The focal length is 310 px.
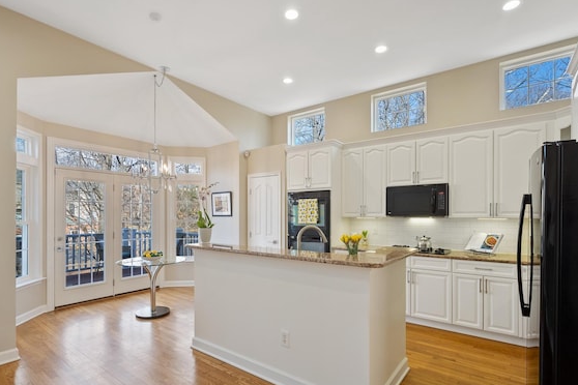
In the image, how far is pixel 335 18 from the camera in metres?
3.13

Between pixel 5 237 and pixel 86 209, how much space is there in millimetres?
2054

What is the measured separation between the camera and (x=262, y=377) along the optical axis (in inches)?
99.6

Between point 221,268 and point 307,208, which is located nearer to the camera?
point 221,268

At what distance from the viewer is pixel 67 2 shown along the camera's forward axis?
280cm

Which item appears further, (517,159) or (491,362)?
(517,159)

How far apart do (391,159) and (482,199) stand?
1201 millimetres

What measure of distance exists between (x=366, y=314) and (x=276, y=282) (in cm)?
76

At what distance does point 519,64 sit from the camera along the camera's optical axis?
13.0 ft

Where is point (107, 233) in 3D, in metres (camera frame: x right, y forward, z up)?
(-2.98, 5.01, -0.67)

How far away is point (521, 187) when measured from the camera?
352cm

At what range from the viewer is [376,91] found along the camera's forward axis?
499cm

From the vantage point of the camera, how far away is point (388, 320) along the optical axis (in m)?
2.35

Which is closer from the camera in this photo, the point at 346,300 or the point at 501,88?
the point at 346,300

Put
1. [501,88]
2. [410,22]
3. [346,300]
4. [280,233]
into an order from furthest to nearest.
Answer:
[280,233] > [501,88] > [410,22] > [346,300]

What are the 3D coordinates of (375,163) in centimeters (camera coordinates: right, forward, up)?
(124, 456, 42)

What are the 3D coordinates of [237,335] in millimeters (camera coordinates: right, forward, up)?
(-461, 2758, -1288)

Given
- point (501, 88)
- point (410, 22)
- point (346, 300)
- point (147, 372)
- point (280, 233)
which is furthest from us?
point (280, 233)

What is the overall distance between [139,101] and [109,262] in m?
2.63

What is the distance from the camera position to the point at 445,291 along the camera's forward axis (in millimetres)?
3652

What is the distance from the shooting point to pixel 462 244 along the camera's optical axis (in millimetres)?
4117

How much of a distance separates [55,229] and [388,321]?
4.65 meters

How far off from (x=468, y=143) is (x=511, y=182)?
0.64 meters
